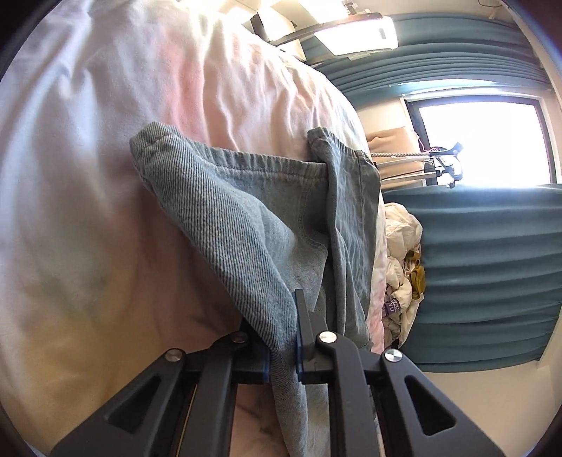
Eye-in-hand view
Measure how far pixel column 225, row 141 and the spot located at column 267, row 160 are from each other. I need it in cm. -> roughly 3.6 centimeters
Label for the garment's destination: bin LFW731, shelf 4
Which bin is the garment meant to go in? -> Bin LFW731
How far do you reckon pixel column 250, row 69 is from pixel column 219, row 233, in cm? -> roughly 16.6 centimeters
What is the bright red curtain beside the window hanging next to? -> The curtain is blue, not red; it hangs by the window.
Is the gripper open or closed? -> The gripper looks nearly closed, with its black fingers close together.
Please report the distance between the lens and the spot located at column 267, row 160. I need it in cm. -> roughly 15.6 centimeters
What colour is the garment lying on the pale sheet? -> The garment is greyish blue.
I want the depth gap: how far behind pixel column 219, row 233 is pixel column 451, row 271, in cm? -> roughly 113.0 centimeters
